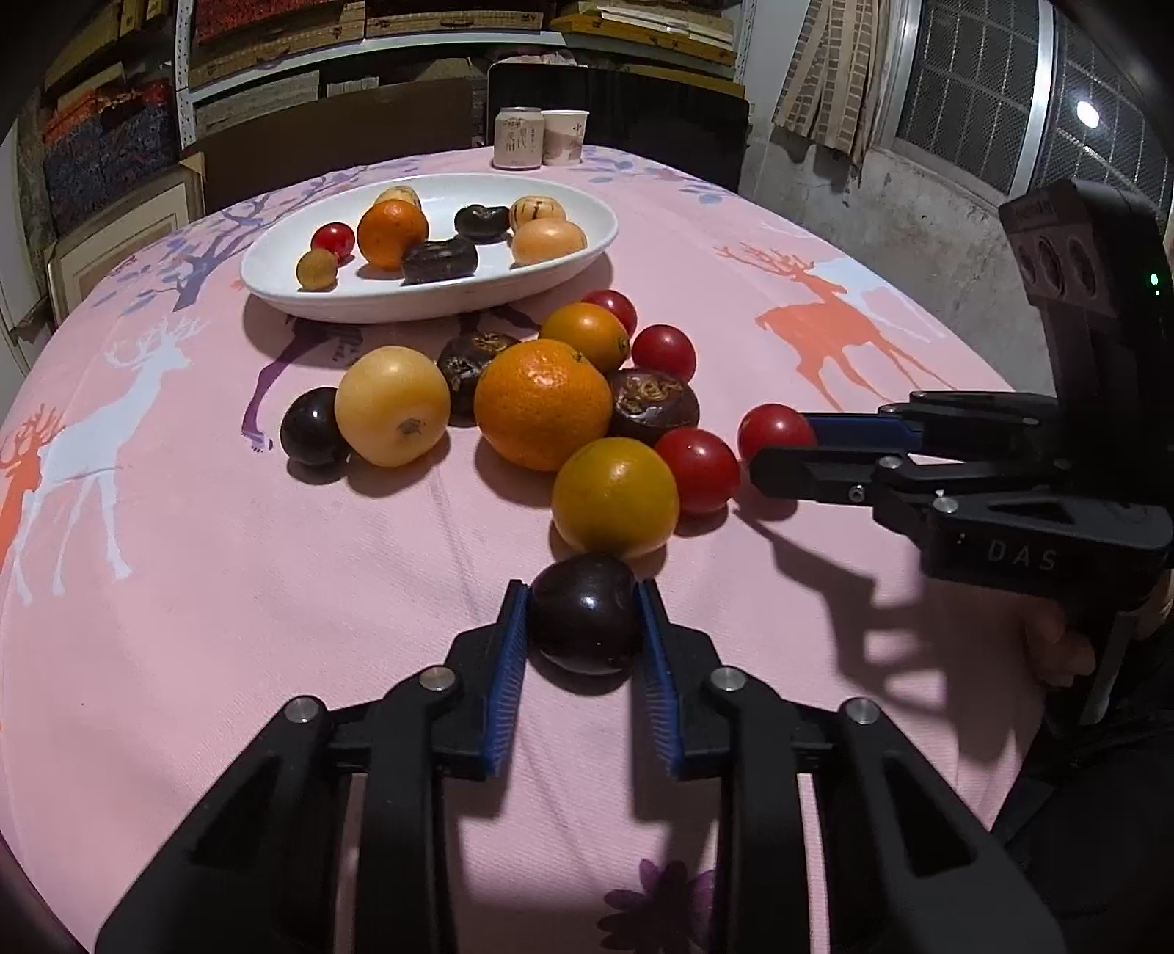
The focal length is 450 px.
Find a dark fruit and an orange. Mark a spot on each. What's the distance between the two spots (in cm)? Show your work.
Dark fruit: at (580, 610), depth ~ 10.6 cm
Orange: at (540, 402), depth ~ 13.1 cm
Offset across the image ~ 5.6 cm
Depth offset = 13.1 - 10.6 = 2.5 cm
Distance = sqrt(offset across the image**2 + depth offset**2) = sqrt(5.6**2 + 2.5**2) = 6.1 cm
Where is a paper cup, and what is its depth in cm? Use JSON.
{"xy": [564, 124], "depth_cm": 46.2}
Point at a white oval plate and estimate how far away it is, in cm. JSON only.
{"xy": [368, 296], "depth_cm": 16.9}
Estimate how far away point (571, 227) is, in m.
0.234
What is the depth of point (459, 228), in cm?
27.1
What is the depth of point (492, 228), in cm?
27.1
